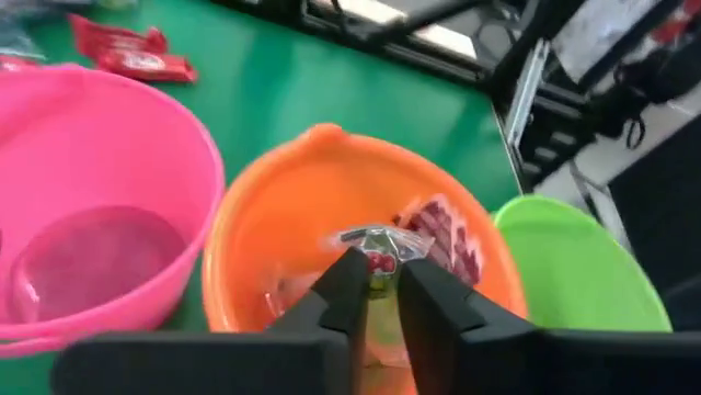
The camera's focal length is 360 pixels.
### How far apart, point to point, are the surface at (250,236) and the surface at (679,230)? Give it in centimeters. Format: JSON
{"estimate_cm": 229.8}

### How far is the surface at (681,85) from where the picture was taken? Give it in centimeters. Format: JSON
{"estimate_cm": 56.2}

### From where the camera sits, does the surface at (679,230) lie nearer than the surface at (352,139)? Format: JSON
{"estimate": false}

